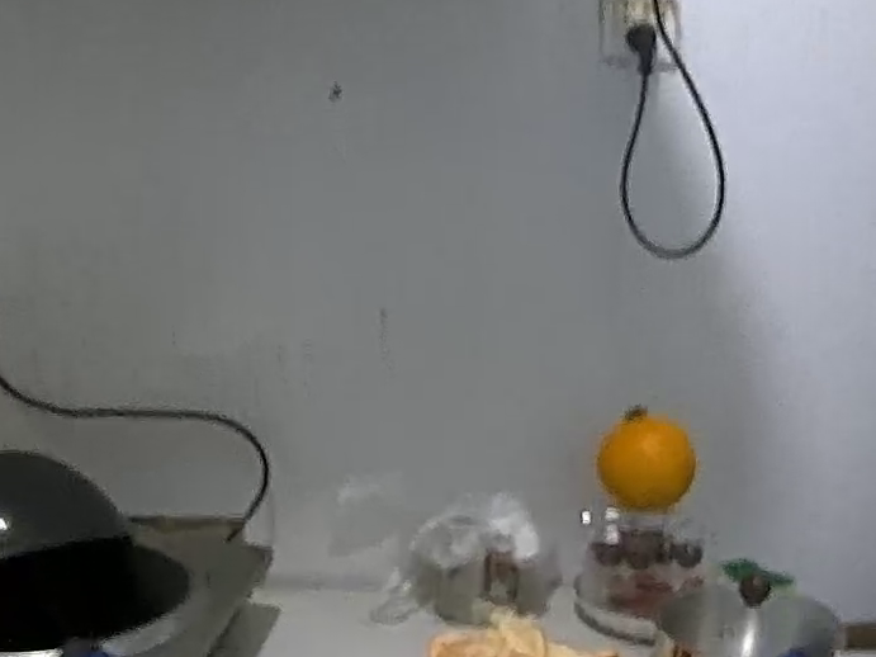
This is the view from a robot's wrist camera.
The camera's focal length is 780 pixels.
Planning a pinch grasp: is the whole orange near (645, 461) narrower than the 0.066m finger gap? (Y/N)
N.
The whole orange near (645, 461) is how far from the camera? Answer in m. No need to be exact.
0.70m.
